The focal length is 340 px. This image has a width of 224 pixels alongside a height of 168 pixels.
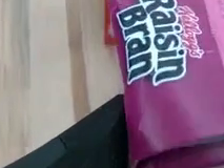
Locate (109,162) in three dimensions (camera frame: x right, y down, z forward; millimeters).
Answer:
(0, 19, 85)

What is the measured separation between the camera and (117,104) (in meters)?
0.097

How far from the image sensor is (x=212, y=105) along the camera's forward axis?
0.083 meters

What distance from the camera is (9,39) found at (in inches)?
16.24

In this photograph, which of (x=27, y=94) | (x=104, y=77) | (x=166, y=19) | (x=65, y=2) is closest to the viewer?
(x=166, y=19)

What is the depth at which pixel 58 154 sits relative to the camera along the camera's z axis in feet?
0.228

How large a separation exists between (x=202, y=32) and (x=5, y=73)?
33.2 centimetres

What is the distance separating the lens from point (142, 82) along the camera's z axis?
0.089 meters

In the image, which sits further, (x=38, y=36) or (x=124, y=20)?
(x=38, y=36)

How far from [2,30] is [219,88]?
14.64 inches

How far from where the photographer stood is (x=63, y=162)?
67mm

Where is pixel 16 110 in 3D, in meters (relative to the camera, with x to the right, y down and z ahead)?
(-0.097, 0.027, 0.377)

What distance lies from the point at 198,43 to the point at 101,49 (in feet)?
0.481

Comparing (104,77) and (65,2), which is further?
(65,2)

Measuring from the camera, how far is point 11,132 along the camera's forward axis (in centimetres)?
36.8

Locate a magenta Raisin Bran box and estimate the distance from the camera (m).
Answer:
(186, 66), 0.088 m

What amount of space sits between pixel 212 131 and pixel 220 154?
1.1cm

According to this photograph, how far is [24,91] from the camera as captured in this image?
38.5 cm
